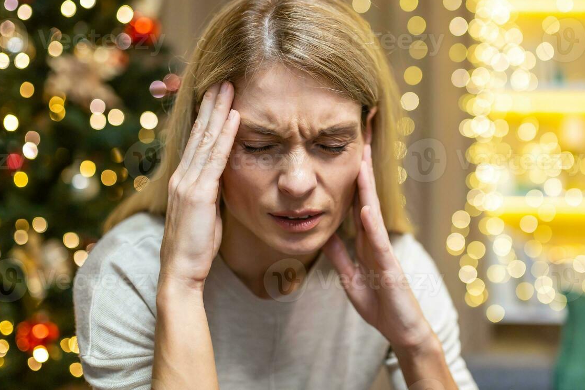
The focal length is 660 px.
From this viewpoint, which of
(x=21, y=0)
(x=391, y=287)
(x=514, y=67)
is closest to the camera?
(x=391, y=287)

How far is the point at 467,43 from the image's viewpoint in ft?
8.44

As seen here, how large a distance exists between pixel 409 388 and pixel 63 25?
1649 millimetres

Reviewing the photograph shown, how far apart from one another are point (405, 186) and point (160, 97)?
101 cm

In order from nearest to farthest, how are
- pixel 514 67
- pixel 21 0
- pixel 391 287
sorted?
pixel 391 287
pixel 21 0
pixel 514 67

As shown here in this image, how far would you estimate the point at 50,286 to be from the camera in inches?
86.2

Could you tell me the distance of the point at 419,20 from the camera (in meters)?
2.62

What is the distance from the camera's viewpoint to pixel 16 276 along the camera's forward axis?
215cm

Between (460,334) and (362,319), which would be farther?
(460,334)

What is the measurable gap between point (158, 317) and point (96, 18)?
1.47 meters

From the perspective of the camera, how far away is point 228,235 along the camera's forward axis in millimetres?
1197

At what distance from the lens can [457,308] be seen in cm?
260

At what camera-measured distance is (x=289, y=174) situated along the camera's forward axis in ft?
3.32

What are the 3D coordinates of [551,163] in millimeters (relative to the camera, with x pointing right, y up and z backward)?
(1049, 127, -2627)

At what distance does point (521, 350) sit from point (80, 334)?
1.99 meters

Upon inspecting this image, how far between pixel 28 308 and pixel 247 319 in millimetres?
1284

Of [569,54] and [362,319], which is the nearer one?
[362,319]

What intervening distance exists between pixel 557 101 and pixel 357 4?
89 cm

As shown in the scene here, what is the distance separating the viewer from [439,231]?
8.56ft

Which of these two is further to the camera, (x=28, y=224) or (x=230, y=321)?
(x=28, y=224)

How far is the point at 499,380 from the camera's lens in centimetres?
159

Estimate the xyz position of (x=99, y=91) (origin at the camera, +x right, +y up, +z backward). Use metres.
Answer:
(-0.62, 0.34, -2.16)

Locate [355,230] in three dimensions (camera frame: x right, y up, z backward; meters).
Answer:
(0.12, -0.07, -1.24)
